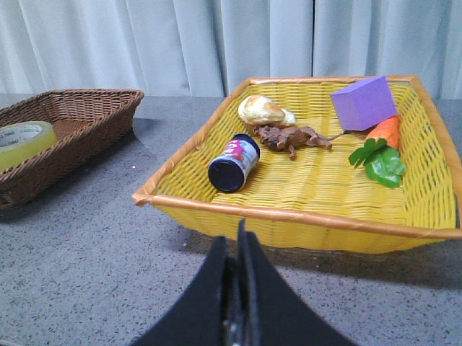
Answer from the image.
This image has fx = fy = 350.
Question: Teleop here, how wide is the dark jar at <234, 163> so I can set the jaws? Answer in a sentence.
Answer: The true width of the dark jar at <234, 163> is 4.4cm.

Question: Give me the depth of the brown toy animal at <293, 137>. Answer in a sentence.
Answer: Relative to the camera, the brown toy animal at <293, 137> sits at a depth of 51.4cm.

Question: Compute the depth of the carrot at <378, 137> in camera coordinates. Answer in a sentence.
Answer: In this image, the depth of the carrot at <378, 137> is roughly 44.7cm.

